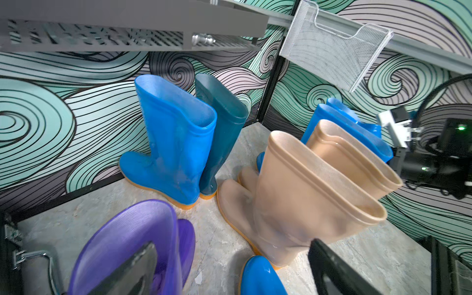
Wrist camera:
Input: To focus on the purple rain boot at 148,221 instead of the beige boot at 302,202, should a photographer set the lens farther or nearer?
Output: Nearer
Input: In this photo, which edge of the orange-soled blue boot at 179,118 faces toward the beige boot at 302,202: left or right?
Output: Right
Input: If the camera image were accidentally flipped horizontally once, which side of the gripper would the beige boot at 302,202 be on, right or left?
Output: Left
Input: If this image were spun half a turn, would the gripper appear left of the purple rain boot at 148,221?
Output: Yes
Input: In pixel coordinates with the origin at the top-left and y increasing downward, which has the larger y value: the beige boot at 302,202 or the orange-soled blue boot at 179,118?
Output: The beige boot
Input: With fake shallow focus locked on the nearest part of the scene, which of the purple rain boot at 148,221 or the orange-soled blue boot at 179,118 would look crisper?
Output: The purple rain boot
